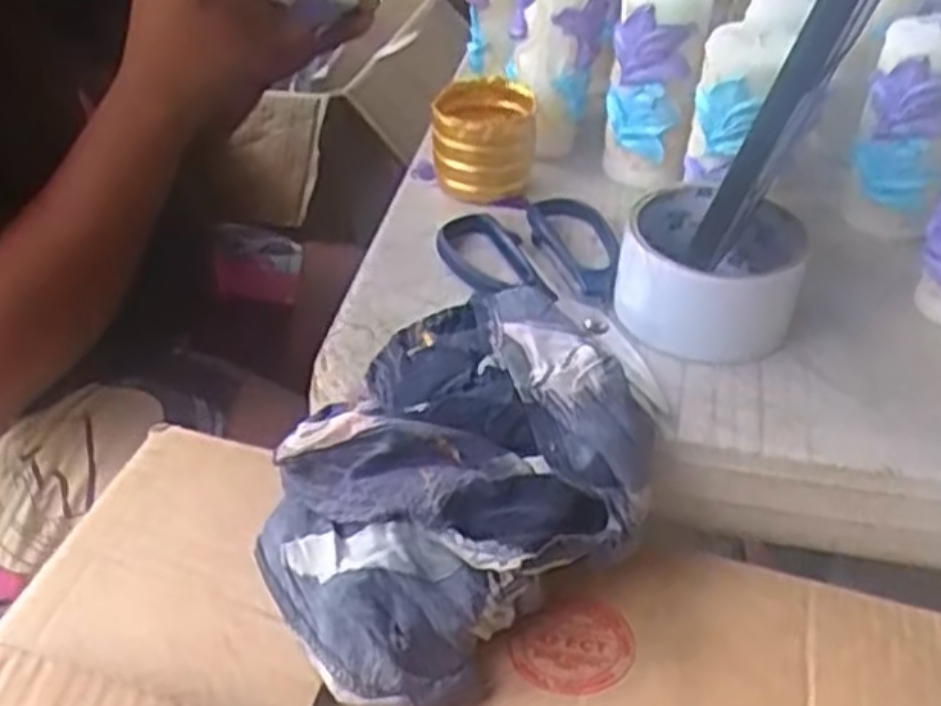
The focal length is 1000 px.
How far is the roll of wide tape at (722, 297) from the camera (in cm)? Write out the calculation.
Edge pixels: (616, 273), (804, 273)
Physical span ≈ 8.9 cm
Span in pixels = 804 - 616 = 188 px
Distance = focal length * physical span / span in pixels = 1000 * 8.9 / 188 = 47.3 cm
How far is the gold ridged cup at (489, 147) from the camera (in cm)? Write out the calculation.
Edge pixels: (483, 77), (483, 204)
Physical span ≈ 7.2 cm
Span in pixels = 204 - 77 = 127 px
Distance = focal length * physical span / span in pixels = 1000 * 7.2 / 127 = 56.7 cm
